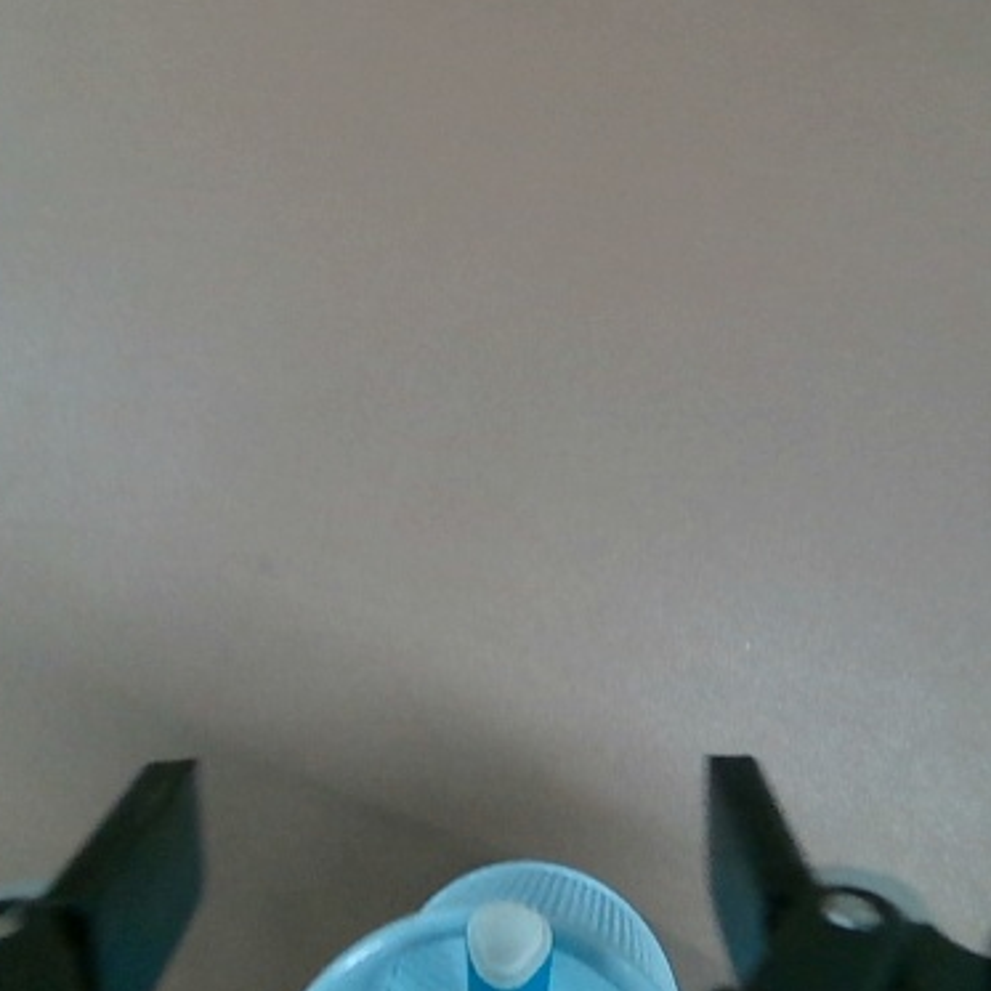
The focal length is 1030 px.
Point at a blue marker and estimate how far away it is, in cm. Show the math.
Pixel: (506, 989)
Endpoints: (468, 973), (548, 973)
Size in the image = 548 - 468 = 80 px
Actual size: about 1.4 cm
Depth = focal length * actual size / size in the image = 1030 * 1.4 / 80 = 18.0 cm
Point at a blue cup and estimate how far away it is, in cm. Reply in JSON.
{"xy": [607, 957], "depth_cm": 21.5}
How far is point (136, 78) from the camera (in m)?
0.389
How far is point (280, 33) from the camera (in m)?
0.388
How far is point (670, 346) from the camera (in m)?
0.331
